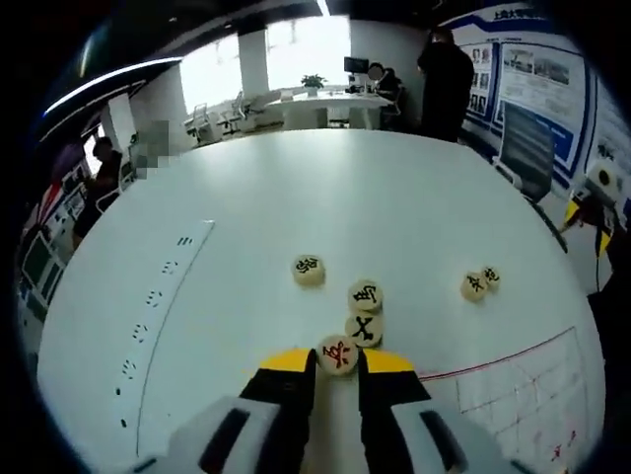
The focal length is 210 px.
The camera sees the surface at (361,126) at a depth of 1.771m.
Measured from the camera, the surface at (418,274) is 0.178m away.
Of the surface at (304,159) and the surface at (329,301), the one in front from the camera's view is the surface at (329,301).
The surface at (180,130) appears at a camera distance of 2.411m.
